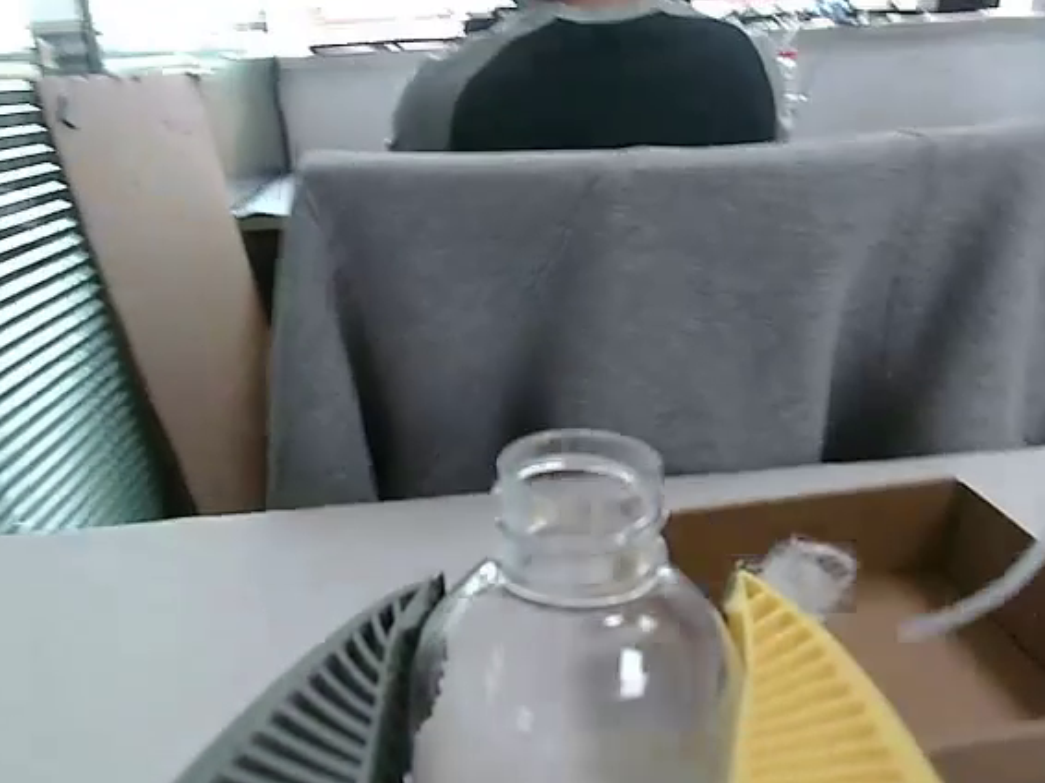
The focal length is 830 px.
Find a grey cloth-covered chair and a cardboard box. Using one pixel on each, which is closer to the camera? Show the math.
Grey cloth-covered chair: at (680, 307), depth ≈ 47.4 cm
Cardboard box: at (920, 639), depth ≈ 36.0 cm
Comparison: 36.0 < 47.4
Answer: cardboard box
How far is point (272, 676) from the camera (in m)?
0.365
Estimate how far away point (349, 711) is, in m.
0.094
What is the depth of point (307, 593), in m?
0.419
